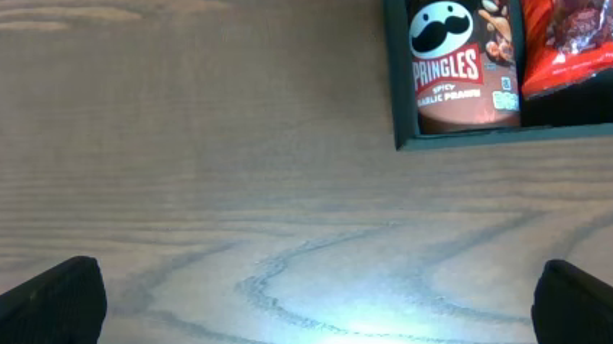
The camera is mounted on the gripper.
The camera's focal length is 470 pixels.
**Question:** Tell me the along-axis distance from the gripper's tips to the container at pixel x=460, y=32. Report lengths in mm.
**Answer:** Roughly 206 mm ahead of the tips.

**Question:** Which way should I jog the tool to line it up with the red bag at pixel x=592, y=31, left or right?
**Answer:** From what I can see, right.

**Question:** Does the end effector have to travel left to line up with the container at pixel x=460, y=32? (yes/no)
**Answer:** No

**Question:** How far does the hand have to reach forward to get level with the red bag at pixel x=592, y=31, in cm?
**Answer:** Around 22.1 cm to go.

